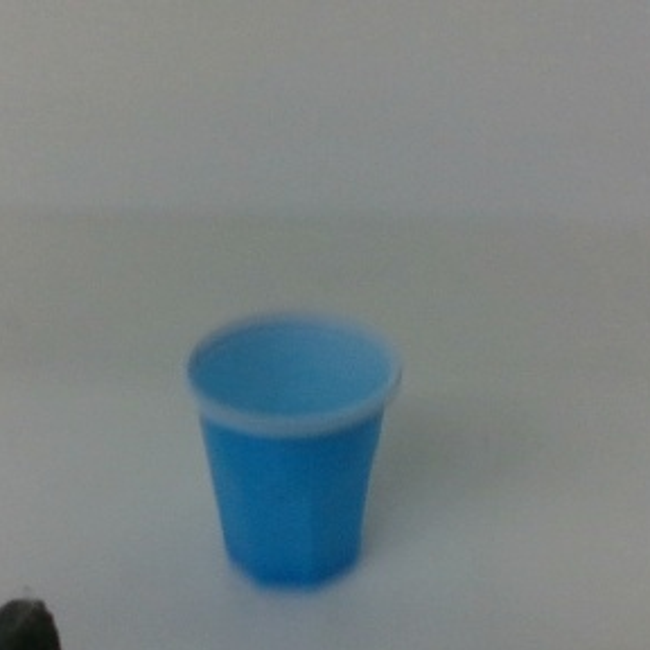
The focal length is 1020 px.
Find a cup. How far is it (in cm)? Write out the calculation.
Location: (292, 373)
Edges: (293, 312), (293, 585)
Span in the image = 585 - 312 = 273 px
Physical span: about 9.5 cm
Distance from the camera = focal length * physical span / span in the image = 1020 * 9.5 / 273 = 35.5 cm
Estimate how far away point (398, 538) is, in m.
0.386
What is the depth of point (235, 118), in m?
0.589
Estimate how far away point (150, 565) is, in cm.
37.2
